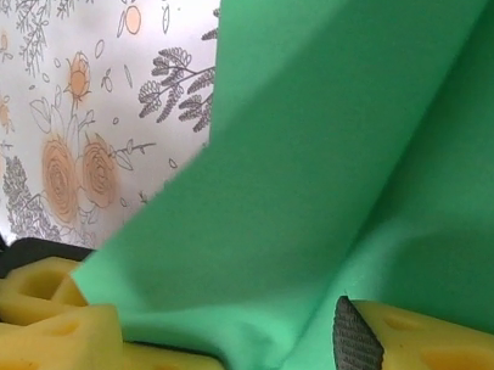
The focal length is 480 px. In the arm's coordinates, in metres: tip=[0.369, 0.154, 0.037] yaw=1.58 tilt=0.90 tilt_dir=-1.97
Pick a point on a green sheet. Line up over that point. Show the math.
Green sheet: pixel (455, 206)
Spot straight below the gripper: (250, 314)
Gap right in the picture ≈ 0.032 m
Gap up in the picture ≈ 0.026 m
Picture right, in the arm's axes = (cos(yaw), sin(yaw)) = (cos(1.58), sin(1.58)) = (-0.009, 1.000)
Picture up, in the arm's axes = (-sin(yaw), cos(yaw)) = (-1.000, -0.009)
Move = gap right * picture right + gap up * picture up = 0.032 * (-0.009, 1.000) + 0.026 * (-1.000, -0.009) = (-0.026, 0.032) m
Target = tip + move = (0.369, 0.154) + (-0.026, 0.032) = (0.343, 0.186) m
Distance to move = sqrt((-0.026)^2 + 0.032^2) = 0.041 m
Lined up to begin with (within 0.02 m)? 0.041 >= 0.02, so no
